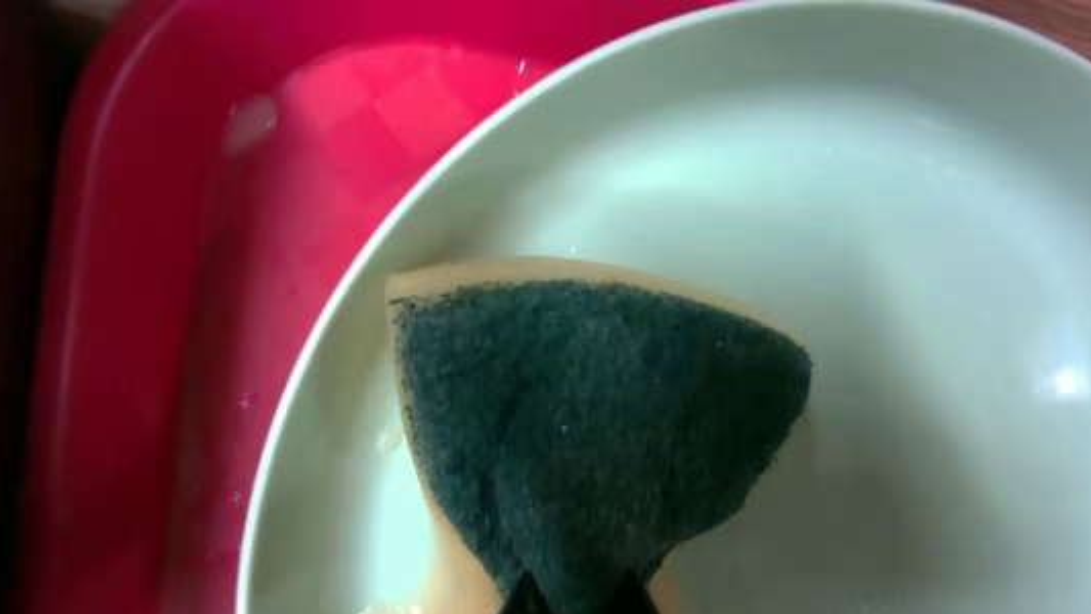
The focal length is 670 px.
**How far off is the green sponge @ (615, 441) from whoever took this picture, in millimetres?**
82 mm

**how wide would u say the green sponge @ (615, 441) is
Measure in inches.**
2.3 in

